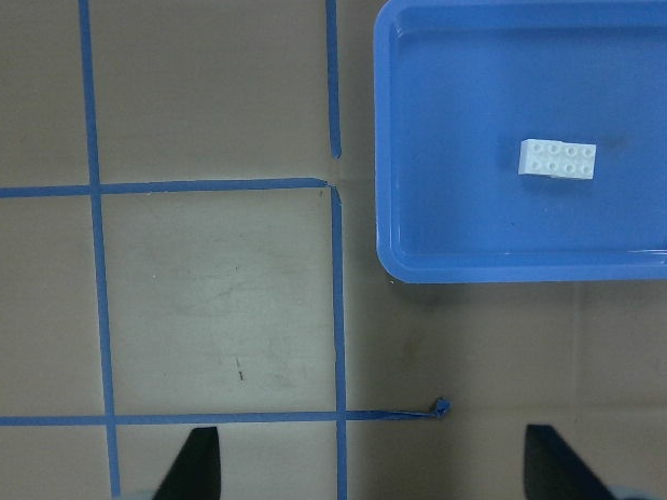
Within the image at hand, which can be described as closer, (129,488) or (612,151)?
(612,151)

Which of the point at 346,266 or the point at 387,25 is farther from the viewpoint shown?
the point at 346,266

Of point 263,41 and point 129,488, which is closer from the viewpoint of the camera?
point 263,41

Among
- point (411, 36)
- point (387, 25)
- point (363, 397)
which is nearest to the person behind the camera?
point (387, 25)

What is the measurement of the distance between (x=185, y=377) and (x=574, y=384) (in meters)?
0.399

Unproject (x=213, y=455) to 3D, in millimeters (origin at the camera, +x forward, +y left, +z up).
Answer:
(139, 33, -57)

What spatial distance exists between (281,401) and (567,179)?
0.363m

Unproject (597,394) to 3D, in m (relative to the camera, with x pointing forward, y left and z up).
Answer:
(0.507, -0.269, -0.148)

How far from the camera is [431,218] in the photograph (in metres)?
0.495

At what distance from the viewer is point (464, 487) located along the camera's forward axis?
0.520 m

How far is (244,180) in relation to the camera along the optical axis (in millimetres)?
498

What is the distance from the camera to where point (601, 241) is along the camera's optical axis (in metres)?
0.493

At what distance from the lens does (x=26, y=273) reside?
0.512 meters

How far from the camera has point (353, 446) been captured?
0.519 metres

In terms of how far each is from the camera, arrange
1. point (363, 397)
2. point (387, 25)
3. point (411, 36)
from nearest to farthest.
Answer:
point (387, 25) → point (411, 36) → point (363, 397)

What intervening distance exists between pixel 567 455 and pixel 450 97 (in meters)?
0.416

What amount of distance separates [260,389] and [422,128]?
12.22 inches

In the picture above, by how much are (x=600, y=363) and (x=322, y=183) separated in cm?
33.5

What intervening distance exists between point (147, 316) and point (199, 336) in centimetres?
5.8

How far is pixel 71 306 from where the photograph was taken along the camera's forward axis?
51.4 centimetres

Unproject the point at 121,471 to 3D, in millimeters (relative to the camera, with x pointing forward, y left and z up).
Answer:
(528, 225, -234)

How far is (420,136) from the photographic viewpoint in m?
0.489

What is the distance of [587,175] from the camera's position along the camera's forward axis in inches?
18.49
